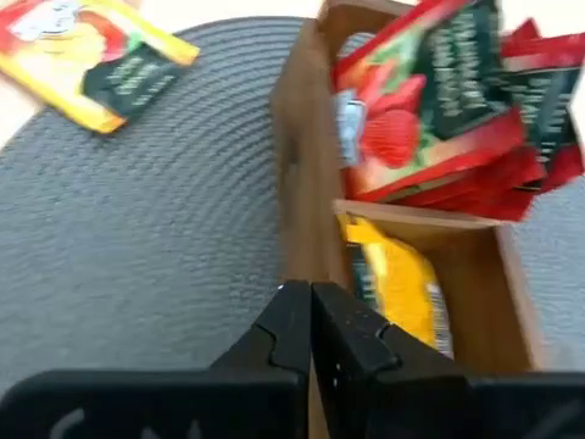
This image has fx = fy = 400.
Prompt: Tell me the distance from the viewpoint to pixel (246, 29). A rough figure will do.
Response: around 0.21 metres

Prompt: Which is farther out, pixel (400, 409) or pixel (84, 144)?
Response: pixel (84, 144)

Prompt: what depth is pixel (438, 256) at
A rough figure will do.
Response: around 0.16 metres

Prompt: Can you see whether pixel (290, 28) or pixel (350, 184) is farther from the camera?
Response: pixel (290, 28)

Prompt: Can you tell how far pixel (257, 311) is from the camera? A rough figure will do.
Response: around 0.16 metres

